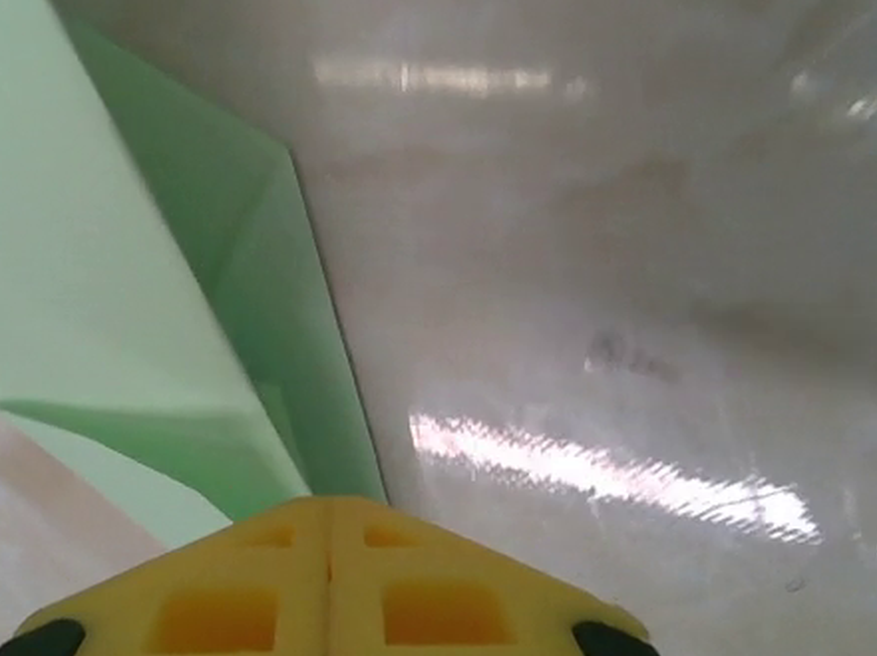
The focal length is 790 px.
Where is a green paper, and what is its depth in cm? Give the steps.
Position in the image: (223, 185)
Endpoints: (172, 82), (383, 488)
Size in pixels = √((383 − 172)² + (488 − 82)²) = 458 px
Physical size ≈ 8.5 cm
Distance = focal length × physical size ÷ size in pixels = 790 × 8.5 ÷ 458 = 14.7 cm
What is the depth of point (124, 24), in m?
0.146
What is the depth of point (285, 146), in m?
0.138
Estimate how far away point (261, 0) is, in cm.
13.5
